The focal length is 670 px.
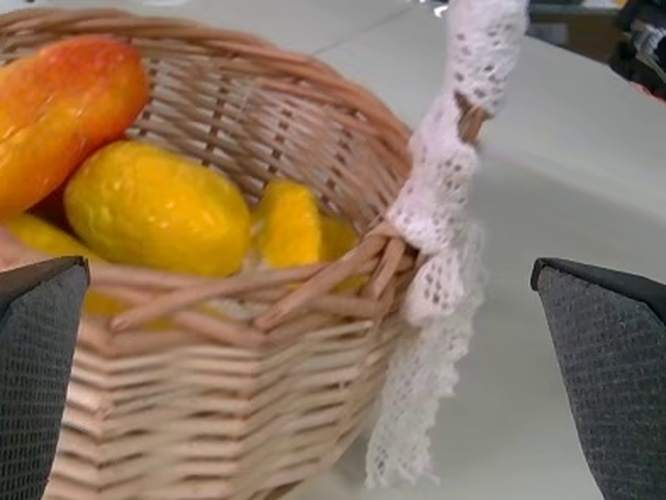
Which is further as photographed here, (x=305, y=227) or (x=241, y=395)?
(x=305, y=227)

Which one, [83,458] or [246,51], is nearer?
[83,458]

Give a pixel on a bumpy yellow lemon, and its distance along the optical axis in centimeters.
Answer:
(160, 205), 22.6 centimeters

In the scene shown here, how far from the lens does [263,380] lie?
0.521ft

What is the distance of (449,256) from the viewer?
17.0 centimetres

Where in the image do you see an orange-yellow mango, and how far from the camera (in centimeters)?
(31, 122), 21.3 centimeters

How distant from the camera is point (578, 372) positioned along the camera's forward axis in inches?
3.81

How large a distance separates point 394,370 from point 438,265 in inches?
1.61

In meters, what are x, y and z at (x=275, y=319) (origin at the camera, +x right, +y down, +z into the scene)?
(-0.013, 0.015, 0.149)

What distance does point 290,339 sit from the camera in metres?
0.16

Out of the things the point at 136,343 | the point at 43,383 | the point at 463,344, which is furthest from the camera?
the point at 463,344

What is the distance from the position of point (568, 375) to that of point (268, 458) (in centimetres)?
10.7

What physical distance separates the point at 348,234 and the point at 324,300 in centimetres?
9.0

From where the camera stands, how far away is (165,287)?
0.14 metres

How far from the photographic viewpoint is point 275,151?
291 mm

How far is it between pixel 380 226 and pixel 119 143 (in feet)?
0.38

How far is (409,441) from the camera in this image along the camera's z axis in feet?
0.72

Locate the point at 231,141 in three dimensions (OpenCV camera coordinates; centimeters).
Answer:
(-4.6, -4.9, 29.7)

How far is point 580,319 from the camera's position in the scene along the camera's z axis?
0.09m
